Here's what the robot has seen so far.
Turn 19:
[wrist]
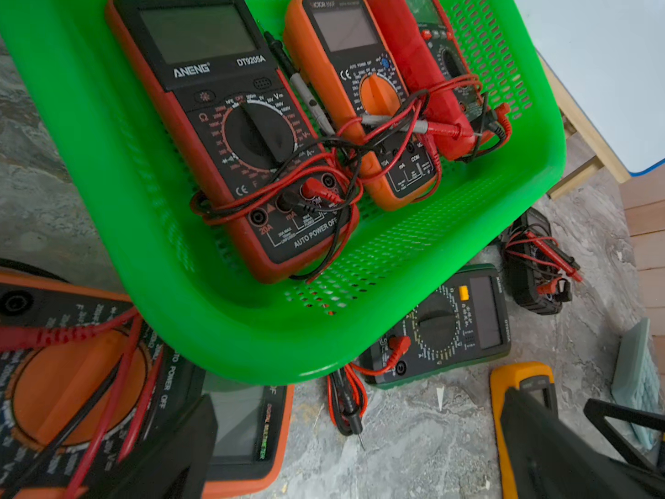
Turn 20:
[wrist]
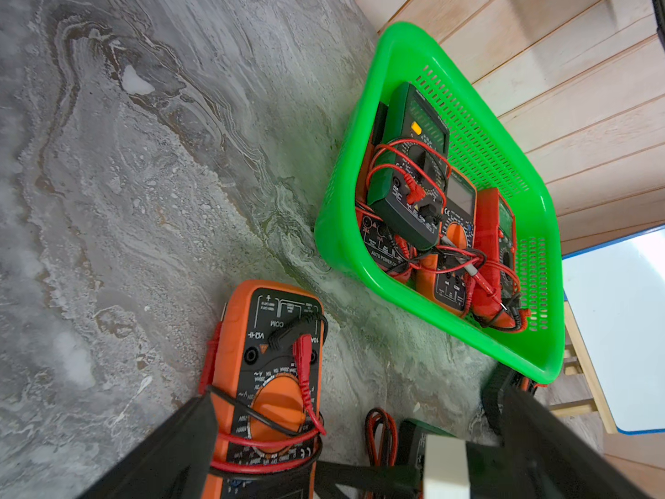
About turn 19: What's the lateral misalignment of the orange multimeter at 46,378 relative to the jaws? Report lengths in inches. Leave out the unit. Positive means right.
-4.9
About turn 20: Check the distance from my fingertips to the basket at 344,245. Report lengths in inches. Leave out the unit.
4.7
